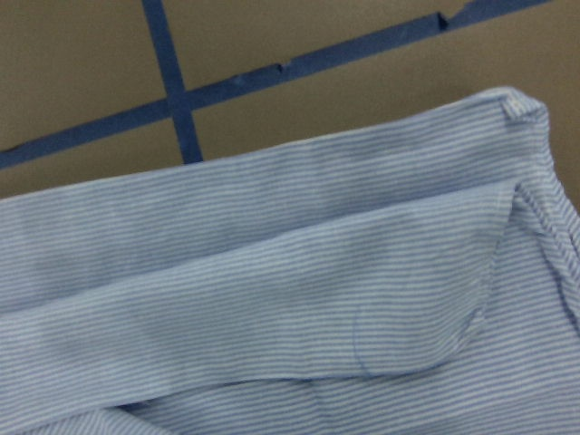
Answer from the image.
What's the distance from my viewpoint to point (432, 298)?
163 millimeters
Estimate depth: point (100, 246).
192 millimeters
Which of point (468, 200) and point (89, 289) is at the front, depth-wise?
point (468, 200)
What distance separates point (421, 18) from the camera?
181 millimeters
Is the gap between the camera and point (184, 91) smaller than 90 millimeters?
no
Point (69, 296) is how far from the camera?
194 millimeters
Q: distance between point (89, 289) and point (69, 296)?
9 millimeters
